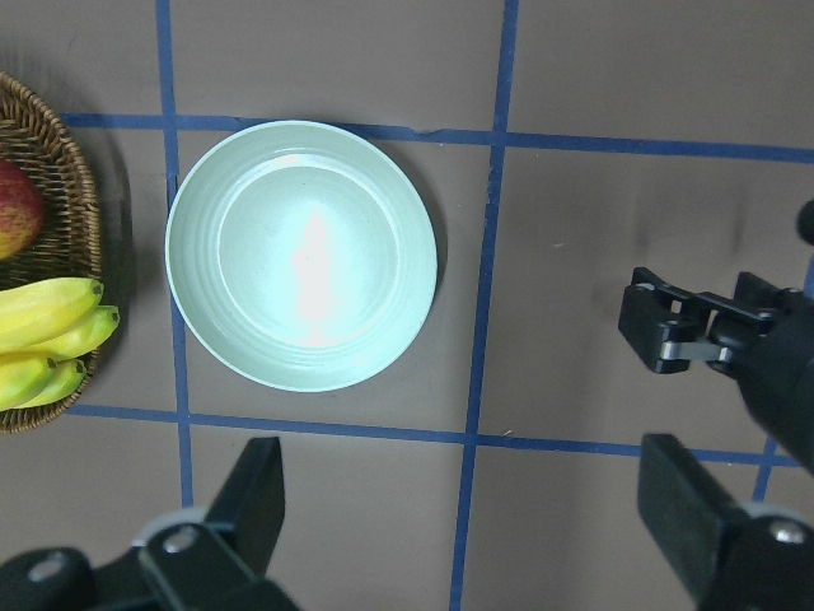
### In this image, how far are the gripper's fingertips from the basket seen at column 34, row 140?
426 millimetres

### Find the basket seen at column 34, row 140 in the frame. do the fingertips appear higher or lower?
lower

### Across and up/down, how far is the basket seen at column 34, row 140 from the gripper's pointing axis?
left 295 millimetres, up 98 millimetres

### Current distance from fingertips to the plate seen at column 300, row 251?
311 millimetres

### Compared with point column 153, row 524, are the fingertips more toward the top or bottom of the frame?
top

